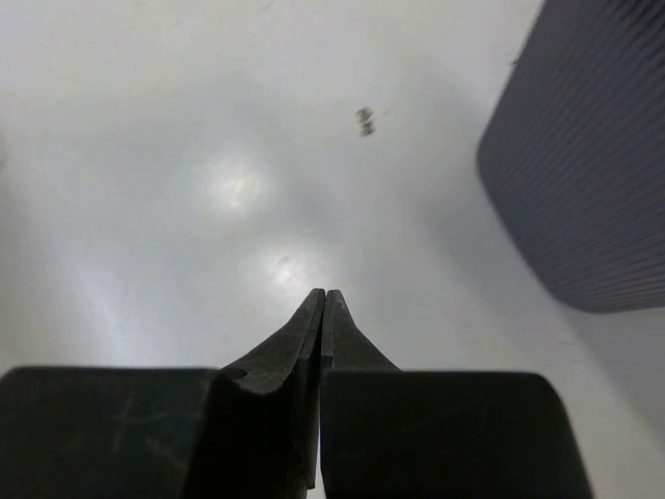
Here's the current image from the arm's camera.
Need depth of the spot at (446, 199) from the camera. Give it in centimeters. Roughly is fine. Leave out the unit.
36
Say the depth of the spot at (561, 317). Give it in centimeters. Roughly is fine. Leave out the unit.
33
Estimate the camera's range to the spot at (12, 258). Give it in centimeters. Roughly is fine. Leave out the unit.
34
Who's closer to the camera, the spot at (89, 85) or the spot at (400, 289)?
spot at (400, 289)
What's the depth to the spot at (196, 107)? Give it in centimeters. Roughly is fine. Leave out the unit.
39
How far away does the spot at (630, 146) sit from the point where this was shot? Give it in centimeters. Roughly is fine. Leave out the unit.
19
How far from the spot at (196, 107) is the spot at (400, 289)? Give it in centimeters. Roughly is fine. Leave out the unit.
26
